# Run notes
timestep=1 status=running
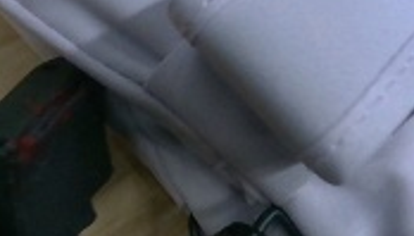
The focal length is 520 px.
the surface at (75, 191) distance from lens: 8.0 centimeters.
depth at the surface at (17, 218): 6.5 centimeters.
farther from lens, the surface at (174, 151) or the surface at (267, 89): The surface at (174, 151).
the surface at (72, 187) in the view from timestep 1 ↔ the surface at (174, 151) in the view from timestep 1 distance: 1.7 centimeters.
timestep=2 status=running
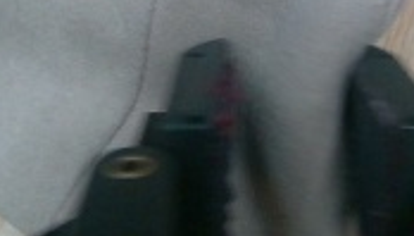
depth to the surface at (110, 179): 6.8 centimeters.
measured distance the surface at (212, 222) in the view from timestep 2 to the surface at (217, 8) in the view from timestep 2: 4.5 centimeters.
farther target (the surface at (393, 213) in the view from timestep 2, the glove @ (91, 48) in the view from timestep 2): The glove @ (91, 48) in the view from timestep 2.
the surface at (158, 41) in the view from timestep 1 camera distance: 7.8 centimeters.
